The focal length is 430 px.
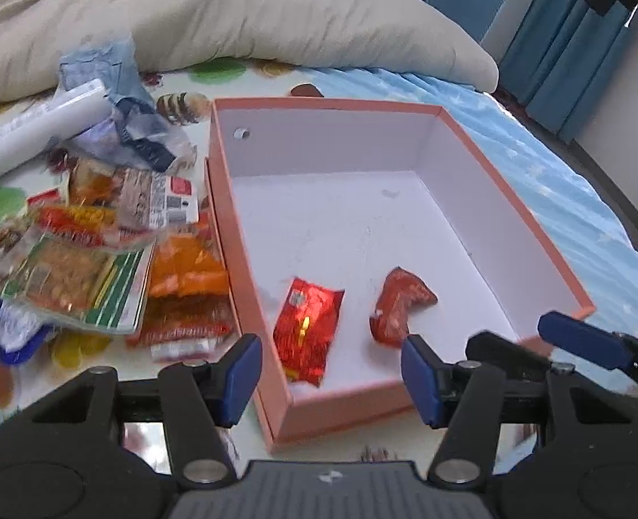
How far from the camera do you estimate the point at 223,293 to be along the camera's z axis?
0.396m

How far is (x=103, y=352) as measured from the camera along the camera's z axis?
35.3cm

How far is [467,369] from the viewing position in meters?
0.102

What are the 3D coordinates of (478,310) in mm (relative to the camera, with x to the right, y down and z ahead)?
(186, 61, 476)

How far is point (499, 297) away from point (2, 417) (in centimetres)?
54.4

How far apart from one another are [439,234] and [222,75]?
45.3cm

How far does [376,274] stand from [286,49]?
46.8cm

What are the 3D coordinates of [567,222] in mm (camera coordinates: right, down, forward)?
(426, -61, 645)

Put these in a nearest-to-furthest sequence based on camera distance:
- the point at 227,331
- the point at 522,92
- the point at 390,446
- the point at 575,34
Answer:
the point at 390,446 → the point at 227,331 → the point at 575,34 → the point at 522,92

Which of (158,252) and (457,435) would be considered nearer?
(457,435)

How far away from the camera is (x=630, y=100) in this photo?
5.532 feet

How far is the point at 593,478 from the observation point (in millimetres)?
51

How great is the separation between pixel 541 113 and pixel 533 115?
0.190 ft

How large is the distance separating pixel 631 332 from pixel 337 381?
0.481 metres

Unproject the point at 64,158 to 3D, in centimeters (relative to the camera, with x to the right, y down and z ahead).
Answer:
(-33.7, -13.0, 48.4)

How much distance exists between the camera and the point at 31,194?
17.17 inches

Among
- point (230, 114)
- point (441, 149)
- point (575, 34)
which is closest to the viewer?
point (230, 114)

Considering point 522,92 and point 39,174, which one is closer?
point 39,174

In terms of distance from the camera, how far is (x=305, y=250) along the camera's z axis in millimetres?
483

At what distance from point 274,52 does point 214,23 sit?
0.405 feet

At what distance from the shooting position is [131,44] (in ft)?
1.707

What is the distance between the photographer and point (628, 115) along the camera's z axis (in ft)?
5.676
